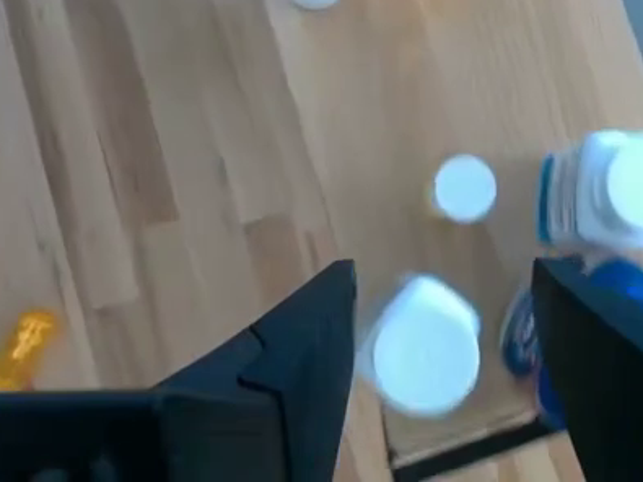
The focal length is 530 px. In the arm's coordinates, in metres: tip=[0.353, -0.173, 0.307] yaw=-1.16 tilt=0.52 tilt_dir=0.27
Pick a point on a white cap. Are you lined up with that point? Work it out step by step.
White cap: pixel (425, 344)
Where the gripper would land: (395, 275)
Offset right in the image ≈ 0.005 m
Offset up in the image ≈ -0.024 m
Image right, in the arm's axes = (cos(yaw), sin(yaw)) = (cos(-1.16), sin(-1.16)) = (0.399, -0.917)
Image up, in the arm's axes = (-sin(yaw), cos(yaw)) = (0.917, 0.399)
Move = offset right × image right + offset up × image up = 0.005 × (0.399, -0.917) + (-0.024) × (0.917, 0.399) = (-0.020, -0.014) m
New position = tip + move = (0.353, -0.173) + (-0.020, -0.014) = (0.333, -0.187) m
Length of the move = √((-0.020)² + (-0.014)²) = 0.024 m
Lined up (within 0.02 m)? 0.024 ≥ 0.02, so no
